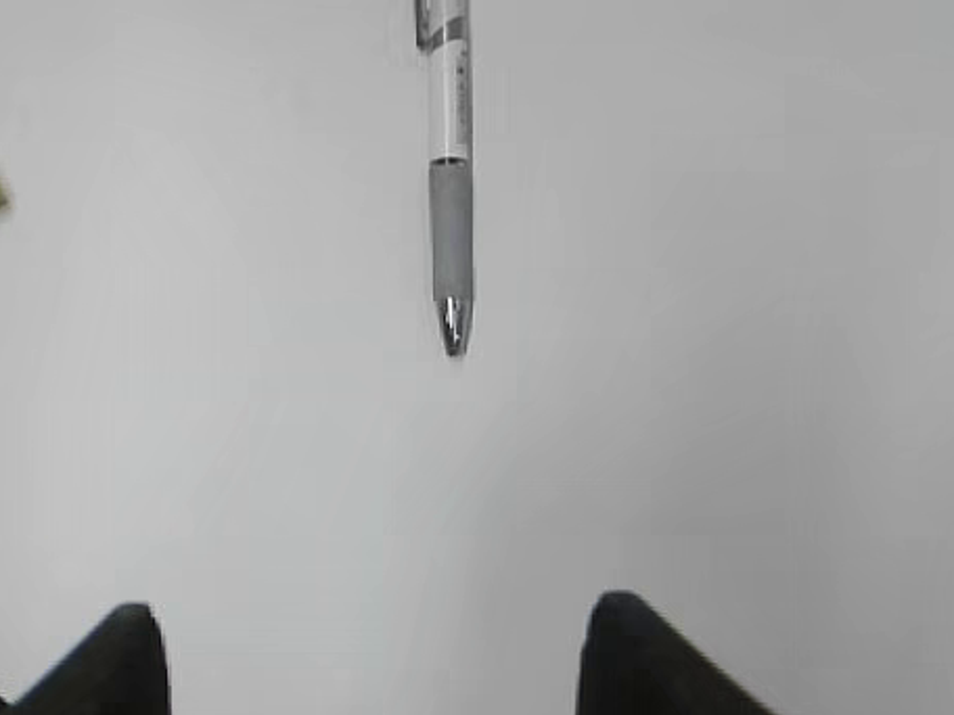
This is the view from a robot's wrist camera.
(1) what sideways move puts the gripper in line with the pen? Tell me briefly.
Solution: Just about 25 millimetres right.
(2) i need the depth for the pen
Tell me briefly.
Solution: Close to 294 millimetres.
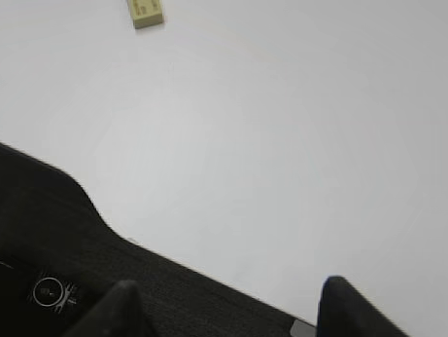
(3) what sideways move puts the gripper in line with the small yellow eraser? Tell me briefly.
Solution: Just about 56 millimetres left.
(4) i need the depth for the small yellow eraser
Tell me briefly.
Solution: Close to 328 millimetres.
